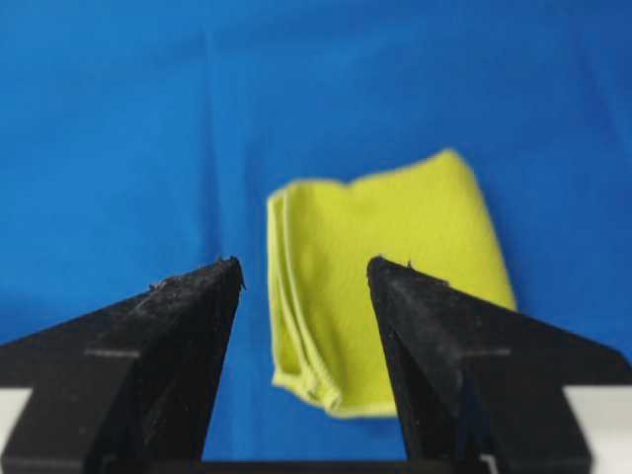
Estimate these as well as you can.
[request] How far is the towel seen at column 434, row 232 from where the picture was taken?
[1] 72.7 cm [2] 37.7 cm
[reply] [2]
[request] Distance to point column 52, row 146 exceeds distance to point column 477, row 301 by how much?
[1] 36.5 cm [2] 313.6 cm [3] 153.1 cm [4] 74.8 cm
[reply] [1]
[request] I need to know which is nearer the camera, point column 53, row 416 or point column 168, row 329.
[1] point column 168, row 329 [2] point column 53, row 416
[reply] [2]
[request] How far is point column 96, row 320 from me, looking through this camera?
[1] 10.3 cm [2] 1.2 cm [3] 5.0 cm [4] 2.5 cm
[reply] [1]
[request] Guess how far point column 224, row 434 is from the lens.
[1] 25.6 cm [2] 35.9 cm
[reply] [2]
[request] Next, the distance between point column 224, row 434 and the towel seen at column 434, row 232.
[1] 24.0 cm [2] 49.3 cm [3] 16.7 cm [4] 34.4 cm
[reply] [3]
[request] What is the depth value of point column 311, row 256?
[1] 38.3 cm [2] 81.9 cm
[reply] [1]
